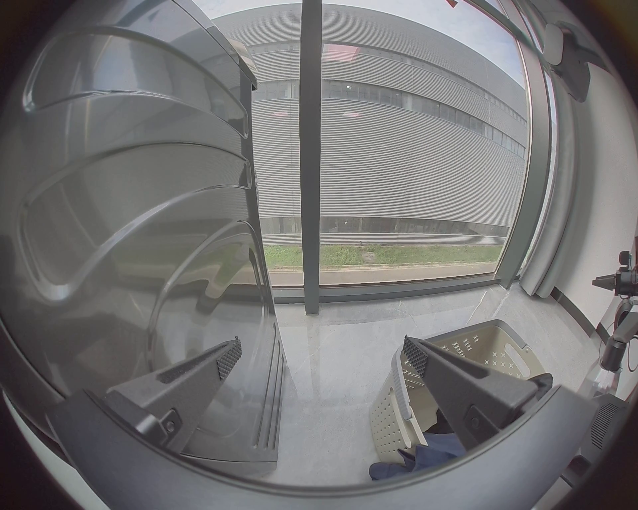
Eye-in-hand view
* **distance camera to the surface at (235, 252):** 22.5cm
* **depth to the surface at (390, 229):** 81.4cm
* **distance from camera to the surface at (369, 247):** 85.5cm
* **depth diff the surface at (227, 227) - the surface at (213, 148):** 5.0cm
